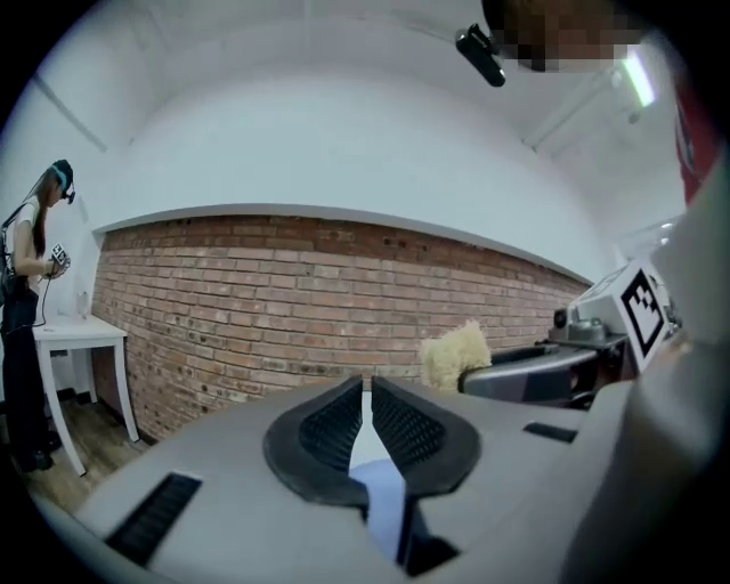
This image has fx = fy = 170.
camera range to the point at 347,234: 78 centimeters
the point at 334,374 distance to camera: 69 centimeters
the point at 230,303 depth: 66 centimeters
the point at 432,375 distance to camera: 12 centimeters
